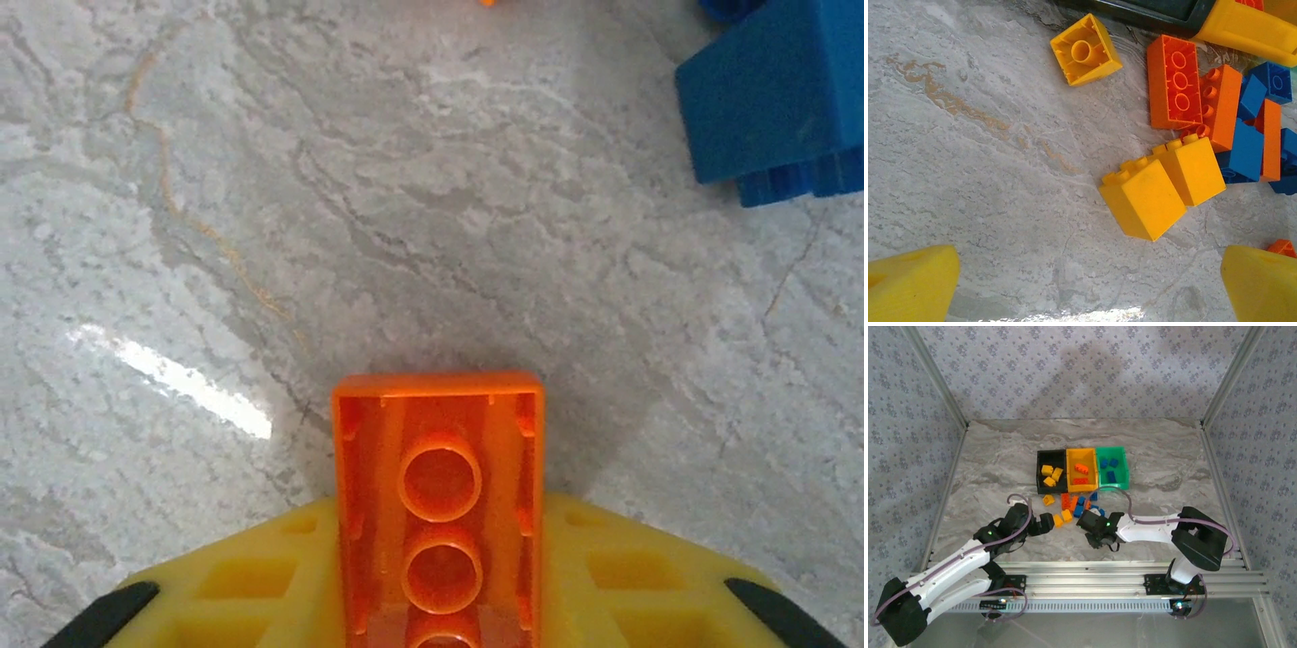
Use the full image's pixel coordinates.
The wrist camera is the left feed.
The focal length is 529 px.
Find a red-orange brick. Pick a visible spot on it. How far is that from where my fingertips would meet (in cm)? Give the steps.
Where the fingertips would meet: at (439, 524), depth ≈ 9.3 cm
Red-orange brick: at (438, 501), depth ≈ 8.1 cm
Forward = object depth − fingertip depth = 8.1 − 9.3 = -1.2 cm
Right of the fingertips ≈ 0.0 cm
Down from the fingertips ≈ -0.8 cm
Total distance = √(forward² + right² + down²) = √((-1.2)² + 0.0² + (-0.8)²) = 1.4 cm
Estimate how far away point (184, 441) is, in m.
0.093
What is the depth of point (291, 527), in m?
0.079
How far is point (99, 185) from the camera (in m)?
0.087
